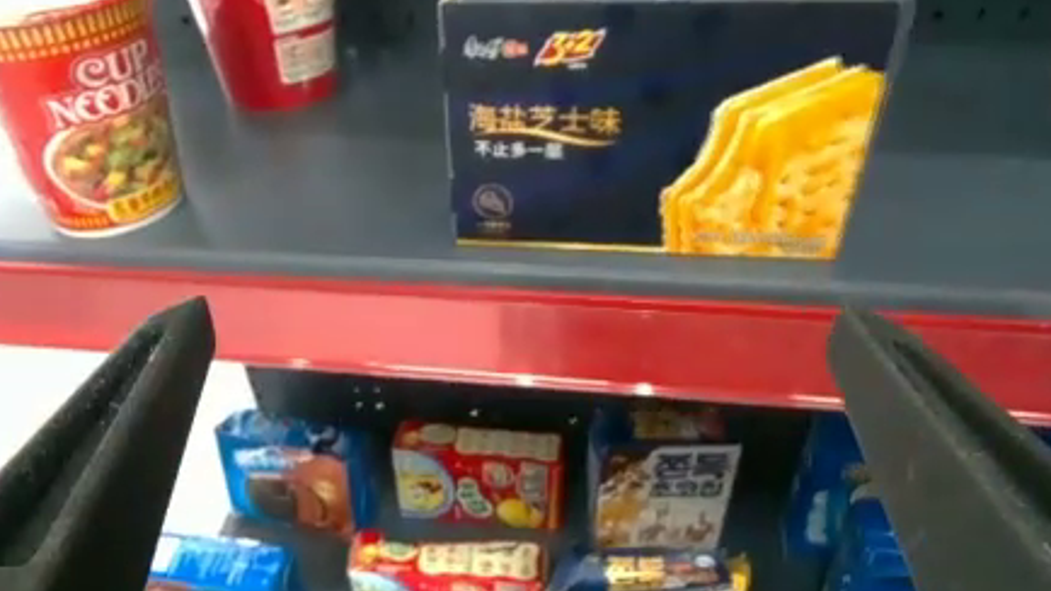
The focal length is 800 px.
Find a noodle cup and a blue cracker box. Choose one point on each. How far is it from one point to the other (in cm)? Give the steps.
Noodle cup: pixel (66, 85), depth ≈ 33.0 cm
Blue cracker box: pixel (664, 110), depth ≈ 30.2 cm
Difference across the image ≈ 24.3 cm
Depth difference = 33.0 − 30.2 = 2.8 cm
Distance = √(difference across the image² + depth difference²) = √(24.3² + 2.8²) = 24.5 cm
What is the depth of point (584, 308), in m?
0.327
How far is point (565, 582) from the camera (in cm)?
52.2
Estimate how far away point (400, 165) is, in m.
0.411
